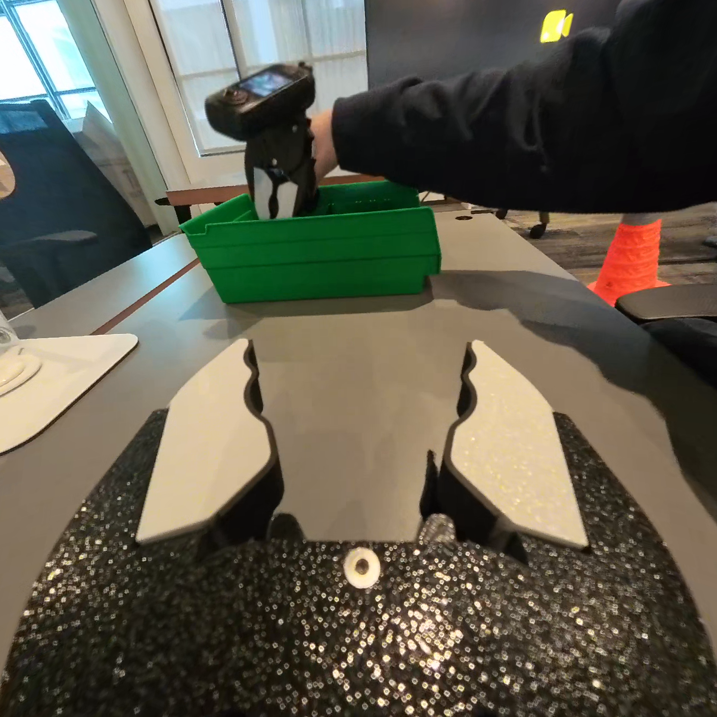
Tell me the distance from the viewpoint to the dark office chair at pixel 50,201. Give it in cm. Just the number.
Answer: 92.0
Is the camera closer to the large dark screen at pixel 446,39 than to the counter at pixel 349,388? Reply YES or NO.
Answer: NO
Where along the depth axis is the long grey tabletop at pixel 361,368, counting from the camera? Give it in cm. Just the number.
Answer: 27.2
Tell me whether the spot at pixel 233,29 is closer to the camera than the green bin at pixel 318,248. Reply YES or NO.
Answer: NO
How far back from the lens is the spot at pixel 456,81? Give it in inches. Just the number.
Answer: 12.0
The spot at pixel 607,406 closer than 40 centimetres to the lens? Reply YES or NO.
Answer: YES
